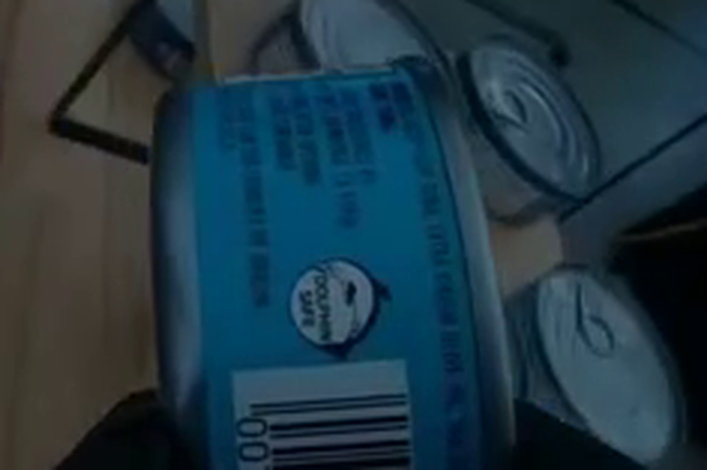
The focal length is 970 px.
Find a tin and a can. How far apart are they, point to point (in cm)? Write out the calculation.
Tin: at (594, 357), depth: about 37.3 cm
Can: at (334, 372), depth: about 9.5 cm
Offset across the image: about 13.2 cm
Depth offset = 37.3 - 9.5 = 27.8 cm
Distance = sqrt(offset across the image^2 + depth offset^2) = sqrt(13.2^2 + 27.8^2) = 30.8 cm
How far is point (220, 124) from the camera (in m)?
0.107
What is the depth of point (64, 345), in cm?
45.2
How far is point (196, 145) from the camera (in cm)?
10.5
